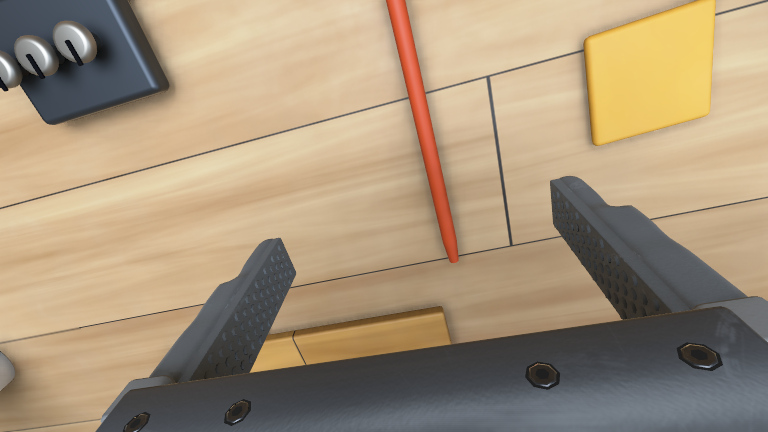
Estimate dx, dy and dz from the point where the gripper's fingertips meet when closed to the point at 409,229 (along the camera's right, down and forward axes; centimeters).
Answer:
(1.0, 0.5, 15.7)

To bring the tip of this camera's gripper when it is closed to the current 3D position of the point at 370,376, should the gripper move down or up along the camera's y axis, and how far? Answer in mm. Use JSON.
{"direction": "down", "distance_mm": 21}

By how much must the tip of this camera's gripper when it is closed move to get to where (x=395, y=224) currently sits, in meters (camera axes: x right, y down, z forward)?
(-0.002, 0.001, 0.156)

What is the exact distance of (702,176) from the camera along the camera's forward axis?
27.3 cm

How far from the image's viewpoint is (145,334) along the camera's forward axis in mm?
386

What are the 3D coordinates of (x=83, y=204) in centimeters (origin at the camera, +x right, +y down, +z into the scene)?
(-26.2, -1.0, 31.8)

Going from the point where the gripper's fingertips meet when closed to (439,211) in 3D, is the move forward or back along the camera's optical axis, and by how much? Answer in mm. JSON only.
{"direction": "forward", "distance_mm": 135}

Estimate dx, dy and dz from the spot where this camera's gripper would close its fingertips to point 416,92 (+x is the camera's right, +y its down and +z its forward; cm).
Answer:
(1.1, -9.0, 9.6)

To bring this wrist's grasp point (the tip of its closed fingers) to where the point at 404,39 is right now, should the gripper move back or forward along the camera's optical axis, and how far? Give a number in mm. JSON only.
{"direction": "forward", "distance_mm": 81}

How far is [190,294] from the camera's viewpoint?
0.36 meters

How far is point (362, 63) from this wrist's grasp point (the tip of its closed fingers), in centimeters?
15.2

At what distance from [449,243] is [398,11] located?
0.17 m

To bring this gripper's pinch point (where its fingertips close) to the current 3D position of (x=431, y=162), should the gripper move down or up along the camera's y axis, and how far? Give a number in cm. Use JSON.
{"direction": "up", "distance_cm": 4.6}

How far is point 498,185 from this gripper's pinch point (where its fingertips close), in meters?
0.16

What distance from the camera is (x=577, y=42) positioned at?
0.24 metres

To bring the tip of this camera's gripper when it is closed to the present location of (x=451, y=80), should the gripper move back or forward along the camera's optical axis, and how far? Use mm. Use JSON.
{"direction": "forward", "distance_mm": 102}

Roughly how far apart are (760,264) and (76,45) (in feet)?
1.74

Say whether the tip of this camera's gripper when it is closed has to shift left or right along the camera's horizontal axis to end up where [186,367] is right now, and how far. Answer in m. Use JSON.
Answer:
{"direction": "left", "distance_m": 0.064}

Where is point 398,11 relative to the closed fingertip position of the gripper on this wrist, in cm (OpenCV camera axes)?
(-0.3, -13.3, 7.5)
